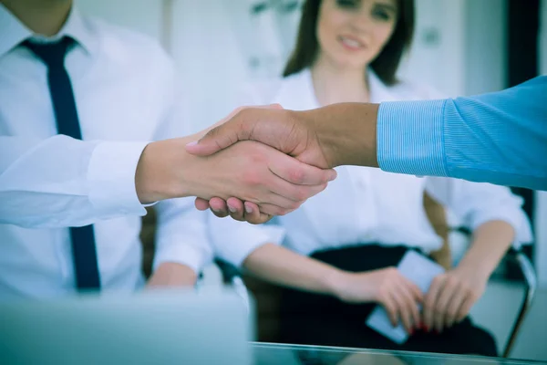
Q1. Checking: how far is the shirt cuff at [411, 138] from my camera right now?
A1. About 0.910 metres.

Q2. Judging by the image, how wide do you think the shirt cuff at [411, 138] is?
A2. About 0.103 metres.

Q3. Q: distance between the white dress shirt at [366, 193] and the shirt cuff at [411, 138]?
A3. About 0.314 metres.

